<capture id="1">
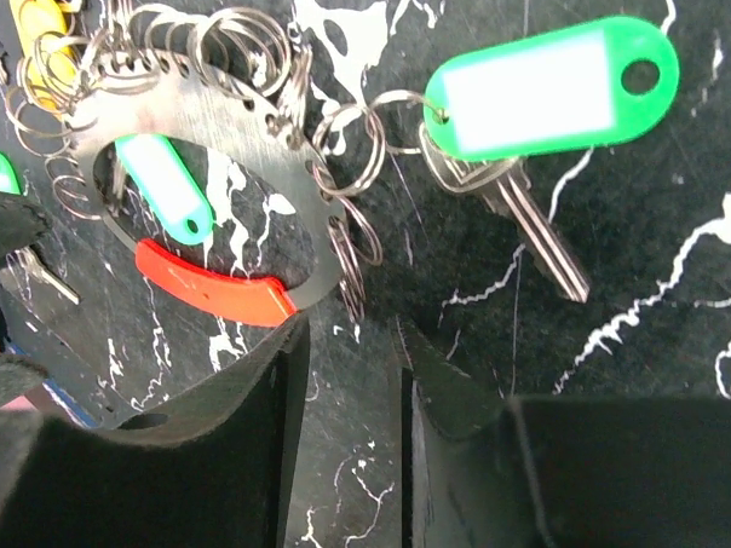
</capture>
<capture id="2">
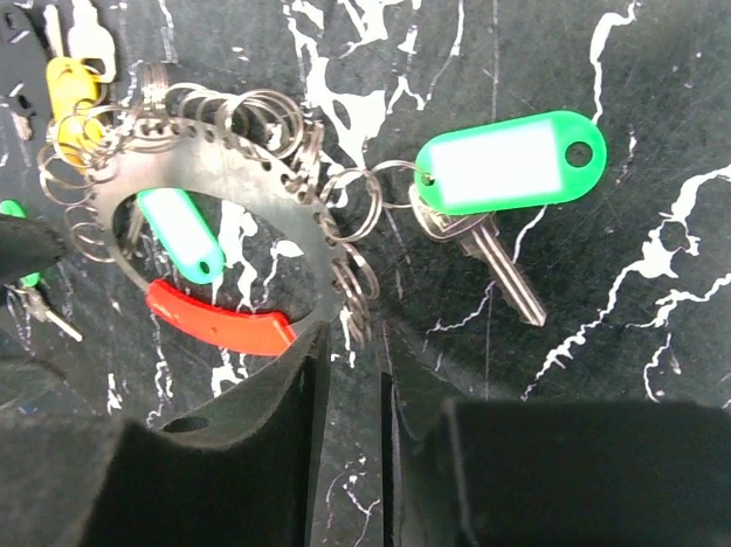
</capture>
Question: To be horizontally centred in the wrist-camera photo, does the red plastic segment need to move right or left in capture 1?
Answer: right

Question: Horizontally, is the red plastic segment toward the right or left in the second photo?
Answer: left

